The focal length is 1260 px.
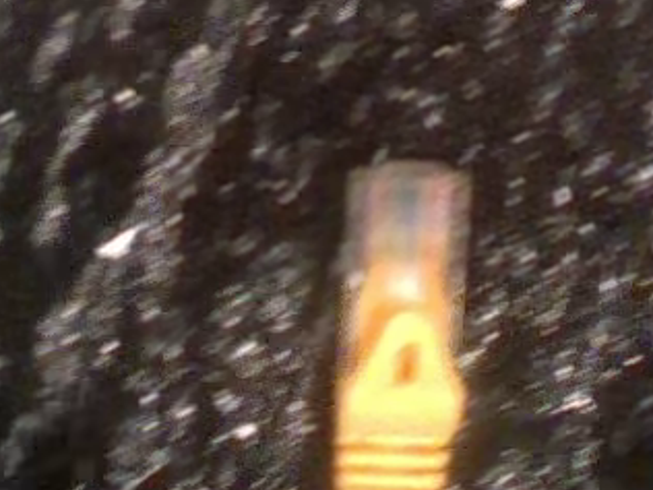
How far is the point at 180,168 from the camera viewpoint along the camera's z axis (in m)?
0.13

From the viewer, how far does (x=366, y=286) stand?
13.4 cm

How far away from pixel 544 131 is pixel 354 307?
2.8 cm

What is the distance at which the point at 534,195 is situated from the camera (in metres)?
0.14

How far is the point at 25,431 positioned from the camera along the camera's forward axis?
0.471 feet

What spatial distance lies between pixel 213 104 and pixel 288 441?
0.04 metres

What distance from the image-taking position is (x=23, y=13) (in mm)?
128

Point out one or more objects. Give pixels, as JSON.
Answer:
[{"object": "cable", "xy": [393, 373]}]

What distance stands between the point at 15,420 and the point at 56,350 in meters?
0.01

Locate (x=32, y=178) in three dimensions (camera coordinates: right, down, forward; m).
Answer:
(-0.031, -0.007, 0.133)

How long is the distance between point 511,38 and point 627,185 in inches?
0.83

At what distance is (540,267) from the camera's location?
5.53 inches

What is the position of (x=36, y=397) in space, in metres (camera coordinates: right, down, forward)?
(-0.033, 0.017, 0.142)

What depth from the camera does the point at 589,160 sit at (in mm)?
137

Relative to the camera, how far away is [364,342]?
132mm
